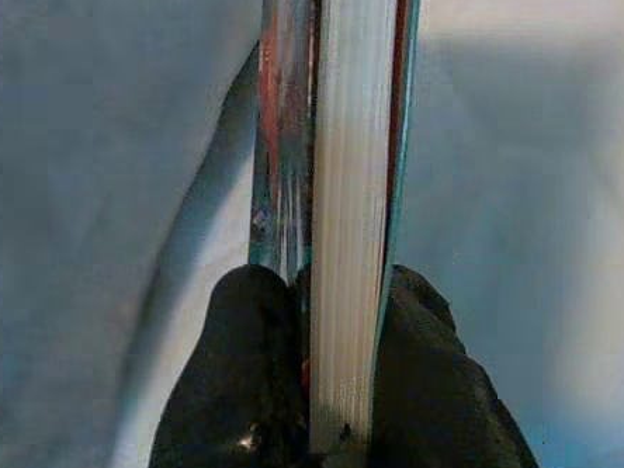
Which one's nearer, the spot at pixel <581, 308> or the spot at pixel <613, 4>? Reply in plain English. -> Checking the spot at pixel <581, 308> against the spot at pixel <613, 4>, the one with less depth is the spot at pixel <581, 308>.
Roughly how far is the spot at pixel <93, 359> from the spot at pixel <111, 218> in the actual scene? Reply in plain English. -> A straight line from the spot at pixel <93, 359> to the spot at pixel <111, 218> would be 72 millimeters long.
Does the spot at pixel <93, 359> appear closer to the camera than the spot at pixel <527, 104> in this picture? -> No.
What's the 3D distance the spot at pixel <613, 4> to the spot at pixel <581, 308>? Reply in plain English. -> Taking depth into account, the spot at pixel <613, 4> and the spot at pixel <581, 308> are 117 millimeters apart.
